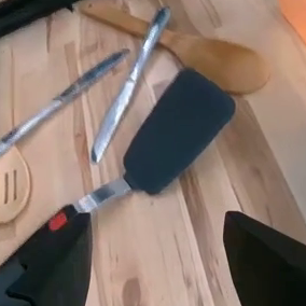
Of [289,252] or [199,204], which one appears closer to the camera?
[289,252]

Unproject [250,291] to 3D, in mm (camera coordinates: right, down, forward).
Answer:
(24, 35, 88)

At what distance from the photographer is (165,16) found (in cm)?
44.5

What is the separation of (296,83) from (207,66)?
9.3cm

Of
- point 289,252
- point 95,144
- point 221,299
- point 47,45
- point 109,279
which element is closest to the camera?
point 289,252

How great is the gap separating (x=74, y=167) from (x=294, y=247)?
0.33m

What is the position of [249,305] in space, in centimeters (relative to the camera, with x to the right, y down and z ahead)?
(2.4, 3.9, 8.9)

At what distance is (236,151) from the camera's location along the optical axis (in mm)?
334

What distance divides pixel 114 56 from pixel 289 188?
0.27m

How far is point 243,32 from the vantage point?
16.03 inches

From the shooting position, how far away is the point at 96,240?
0.33 meters

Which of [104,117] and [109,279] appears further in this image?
[104,117]

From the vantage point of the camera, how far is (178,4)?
467 millimetres

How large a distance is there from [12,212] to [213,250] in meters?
0.22

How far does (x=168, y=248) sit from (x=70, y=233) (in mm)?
231

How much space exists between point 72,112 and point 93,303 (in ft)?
0.74

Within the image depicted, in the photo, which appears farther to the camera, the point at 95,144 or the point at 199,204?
the point at 95,144

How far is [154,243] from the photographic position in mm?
311

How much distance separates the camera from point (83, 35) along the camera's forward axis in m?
0.50

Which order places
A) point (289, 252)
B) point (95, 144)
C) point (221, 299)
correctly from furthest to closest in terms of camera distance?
point (95, 144)
point (221, 299)
point (289, 252)

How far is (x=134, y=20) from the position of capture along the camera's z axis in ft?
1.53

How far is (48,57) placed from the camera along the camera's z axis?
1.631 ft

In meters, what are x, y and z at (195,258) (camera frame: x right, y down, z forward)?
(0.036, 0.089, 0.294)
